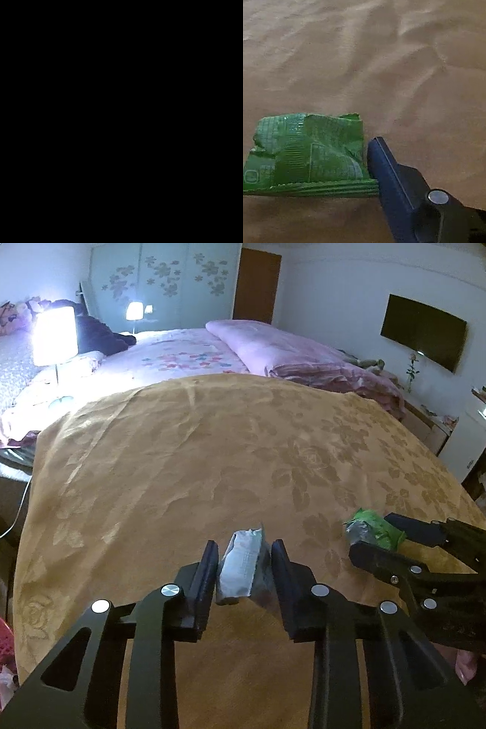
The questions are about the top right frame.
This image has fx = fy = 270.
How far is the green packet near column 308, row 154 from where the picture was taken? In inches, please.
approx. 4.2 inches
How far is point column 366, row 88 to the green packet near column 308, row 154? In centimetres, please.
approx. 7.1 centimetres
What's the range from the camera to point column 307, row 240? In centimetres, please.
approx. 11.4 centimetres
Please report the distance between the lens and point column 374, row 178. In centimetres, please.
approx. 11.1 centimetres
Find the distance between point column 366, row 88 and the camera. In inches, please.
approx. 6.5 inches
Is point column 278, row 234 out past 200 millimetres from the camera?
nope
